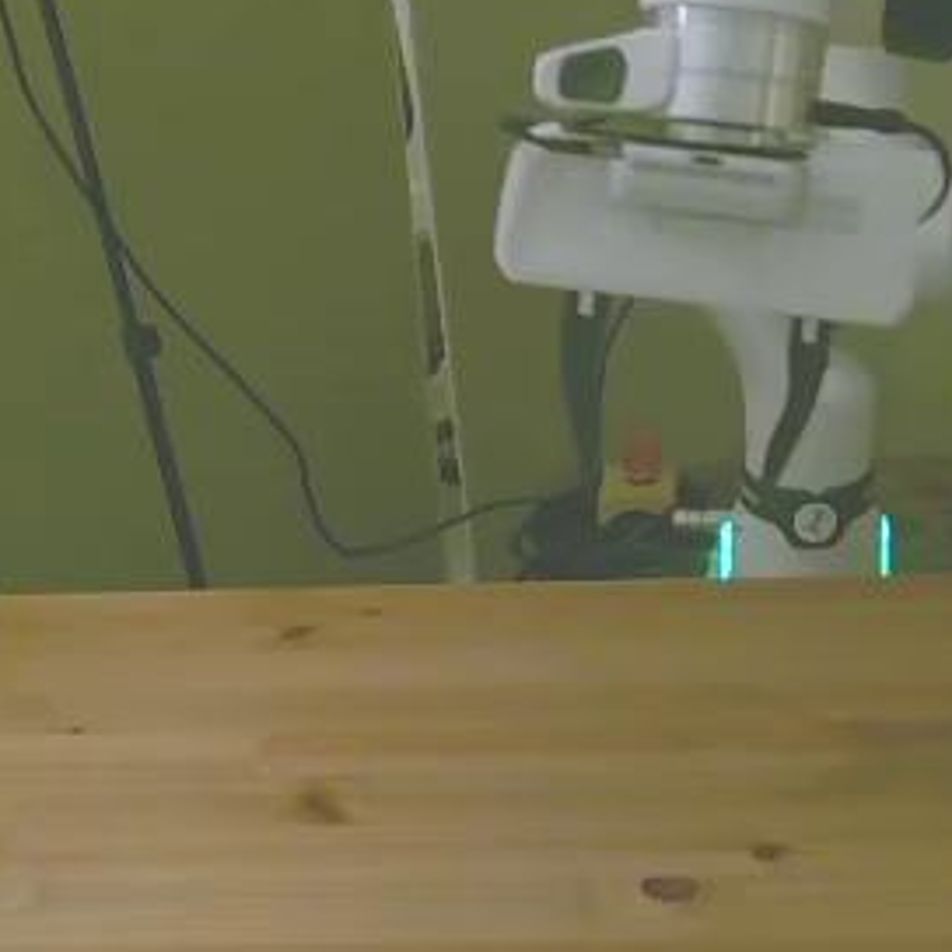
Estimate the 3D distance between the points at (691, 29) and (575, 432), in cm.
18.4
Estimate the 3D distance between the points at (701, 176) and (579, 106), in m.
0.062
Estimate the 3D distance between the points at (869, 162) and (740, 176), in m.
0.057
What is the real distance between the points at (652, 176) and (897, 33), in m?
0.151
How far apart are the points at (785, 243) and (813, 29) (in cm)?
8.7
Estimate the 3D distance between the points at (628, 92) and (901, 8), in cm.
15.4
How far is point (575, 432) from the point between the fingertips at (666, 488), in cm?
5.3
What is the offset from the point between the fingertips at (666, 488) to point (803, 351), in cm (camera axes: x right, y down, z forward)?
6.2, -5.8, -4.0
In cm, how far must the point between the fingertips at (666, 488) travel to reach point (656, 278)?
10.2
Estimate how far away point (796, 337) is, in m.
0.633
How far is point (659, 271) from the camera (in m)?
0.626
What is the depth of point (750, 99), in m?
0.577
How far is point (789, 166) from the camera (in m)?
0.604
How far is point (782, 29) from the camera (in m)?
0.570
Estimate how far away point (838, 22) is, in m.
0.658
